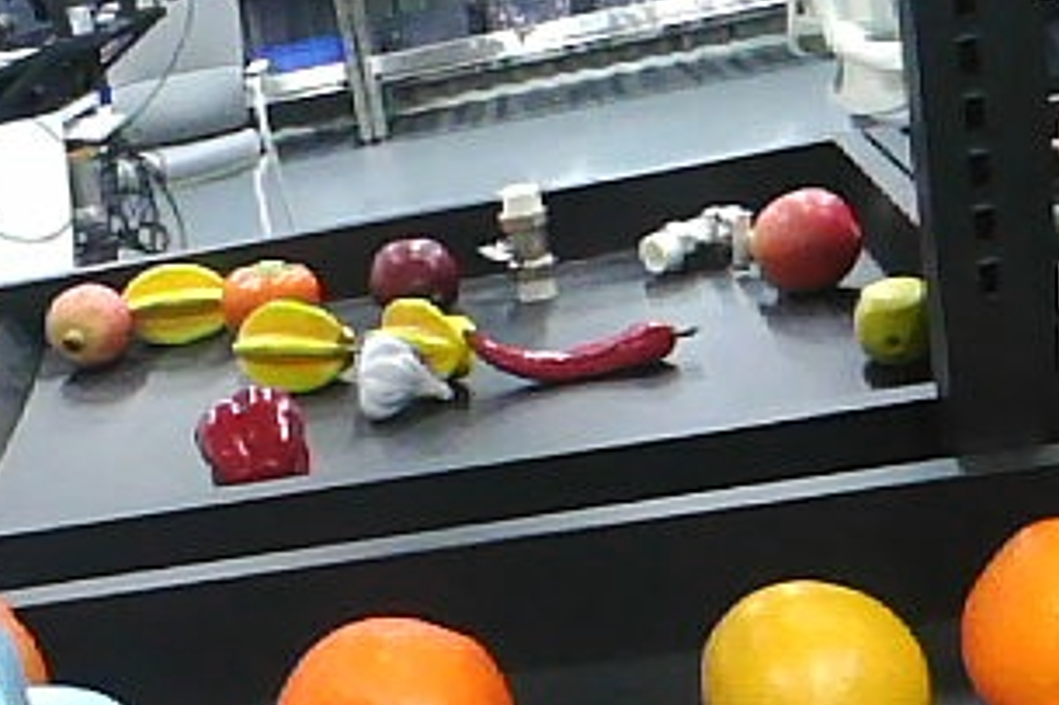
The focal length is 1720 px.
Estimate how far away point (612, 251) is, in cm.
158.4
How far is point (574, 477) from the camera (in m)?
0.912
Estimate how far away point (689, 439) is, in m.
0.900
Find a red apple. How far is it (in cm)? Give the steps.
Pixel: (803, 230)
Edges: (751, 241), (859, 241)
Span in pixels = 859 - 751 = 108 px
Physical span ≈ 7.8 cm
Distance from the camera = focal length * physical span / span in pixels = 1720 * 7.8 / 108 = 124.2 cm
